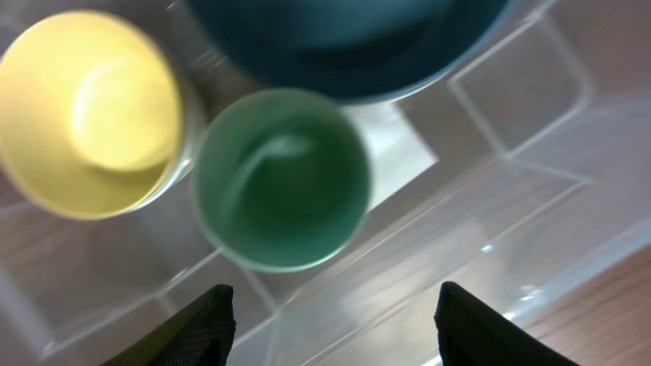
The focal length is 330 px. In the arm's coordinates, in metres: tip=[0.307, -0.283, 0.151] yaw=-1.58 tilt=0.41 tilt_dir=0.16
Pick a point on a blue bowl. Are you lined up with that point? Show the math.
Blue bowl: at (358, 50)
Where the gripper would land: (333, 256)
Offset right in the picture ~ 0.010 m
Offset up in the picture ~ 0.112 m
Picture right, in the arm's axes = (cos(yaw), sin(yaw)) = (cos(-1.58), sin(-1.58)) = (-0.009, -1.000)
Picture up, in the arm's axes = (-sin(yaw), cos(yaw)) = (1.000, -0.009)
Move = offset right * picture right + offset up * picture up = 0.010 * (-0.009, -1.000) + 0.112 * (1.000, -0.009) = (0.112, -0.011) m
New position = tip + move = (0.307, -0.283) + (0.112, -0.011) = (0.419, -0.294) m
Distance to move = sqrt(0.112**2 + (-0.011)**2) = 0.113 m
Lined up (within 0.02 m)? 0.113 >= 0.02, so no
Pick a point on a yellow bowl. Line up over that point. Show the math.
Yellow bowl: at (92, 103)
Where the gripper would land: (333, 256)
Offset right in the picture ~ -0.182 m
Offset up in the picture ~ 0.083 m
Picture right, in the arm's axes = (cos(yaw), sin(yaw)) = (cos(-1.58), sin(-1.58)) = (-0.009, -1.000)
Picture up, in the arm's axes = (-sin(yaw), cos(yaw)) = (1.000, -0.009)
Move = offset right * picture right + offset up * picture up = -0.182 * (-0.009, -1.000) + 0.083 * (1.000, -0.009) = (0.085, 0.181) m
New position = tip + move = (0.307, -0.283) + (0.085, 0.181) = (0.392, -0.102) m
Distance to move = sqrt(0.085**2 + 0.181**2) = 0.200 m
Lined up before the move (within 0.02 m)? 0.200 >= 0.02, so no
